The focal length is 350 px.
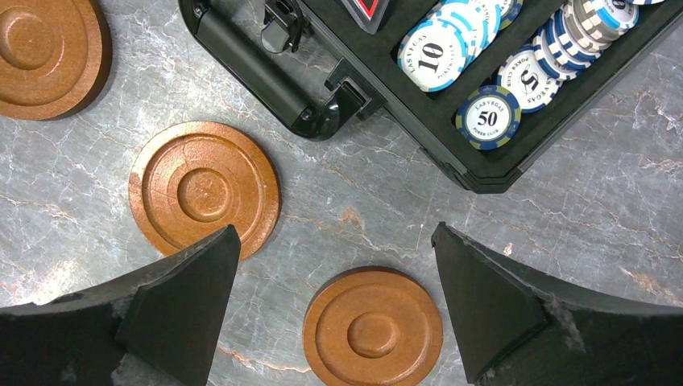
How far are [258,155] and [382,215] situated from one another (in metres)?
0.10

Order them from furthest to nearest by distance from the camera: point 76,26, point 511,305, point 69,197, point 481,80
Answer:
1. point 69,197
2. point 76,26
3. point 481,80
4. point 511,305

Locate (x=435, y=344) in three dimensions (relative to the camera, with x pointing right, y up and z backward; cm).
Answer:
(7.5, -11.7, -27.0)

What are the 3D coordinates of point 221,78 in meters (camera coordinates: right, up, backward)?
(-0.085, 0.084, -0.250)

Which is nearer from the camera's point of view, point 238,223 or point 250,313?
point 238,223

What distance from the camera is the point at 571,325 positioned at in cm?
6.3

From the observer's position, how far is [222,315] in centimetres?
12.8

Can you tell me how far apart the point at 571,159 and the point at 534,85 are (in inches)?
3.22

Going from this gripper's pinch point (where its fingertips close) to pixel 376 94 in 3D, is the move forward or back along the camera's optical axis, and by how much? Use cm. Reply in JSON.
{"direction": "forward", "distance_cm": 5.3}

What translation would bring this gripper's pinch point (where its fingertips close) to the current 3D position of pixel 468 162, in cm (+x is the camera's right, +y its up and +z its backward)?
(7.9, 3.6, -5.9)

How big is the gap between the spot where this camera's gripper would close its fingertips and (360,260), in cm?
12.8

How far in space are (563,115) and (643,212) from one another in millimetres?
133

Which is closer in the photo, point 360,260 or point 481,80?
point 481,80

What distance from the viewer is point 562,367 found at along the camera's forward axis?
0.217ft

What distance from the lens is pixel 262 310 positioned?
0.909 feet

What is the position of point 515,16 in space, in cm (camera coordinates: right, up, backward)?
(10.5, 10.7, -20.7)

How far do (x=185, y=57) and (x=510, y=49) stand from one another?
0.21 m

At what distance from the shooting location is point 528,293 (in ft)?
0.25

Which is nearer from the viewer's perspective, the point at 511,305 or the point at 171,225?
the point at 511,305

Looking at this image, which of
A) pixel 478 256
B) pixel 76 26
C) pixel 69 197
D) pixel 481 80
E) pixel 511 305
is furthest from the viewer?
pixel 69 197

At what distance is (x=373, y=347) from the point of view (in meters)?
0.28

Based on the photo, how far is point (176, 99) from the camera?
0.25 metres

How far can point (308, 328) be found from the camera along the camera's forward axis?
0.27 meters

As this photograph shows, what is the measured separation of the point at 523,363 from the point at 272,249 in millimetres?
212

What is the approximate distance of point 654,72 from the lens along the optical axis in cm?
25.0

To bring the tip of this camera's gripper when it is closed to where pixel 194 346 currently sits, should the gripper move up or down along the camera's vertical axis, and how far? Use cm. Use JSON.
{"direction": "down", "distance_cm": 2.9}

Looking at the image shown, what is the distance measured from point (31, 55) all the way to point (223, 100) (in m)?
0.14
